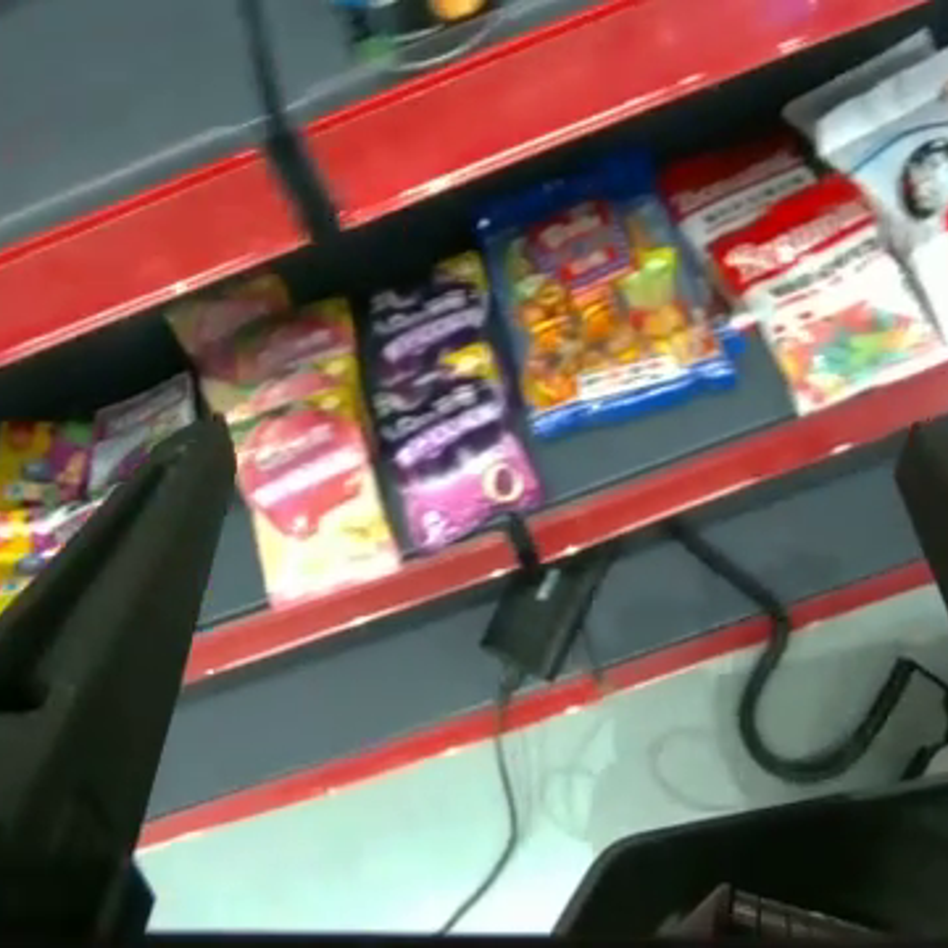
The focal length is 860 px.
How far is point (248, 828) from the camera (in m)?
1.140
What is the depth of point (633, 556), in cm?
106.8
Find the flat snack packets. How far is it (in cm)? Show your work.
Position in the image: (456, 422)
Edges: (373, 423), (510, 385)
Size in pixels = √((510 - 373)² + (423 - 385)²) = 142 px
Real size ≈ 12.3 cm
Distance = focal length · real size / size in pixels = 860 · 12.3 / 142 = 74.5 cm
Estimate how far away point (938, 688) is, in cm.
104.1
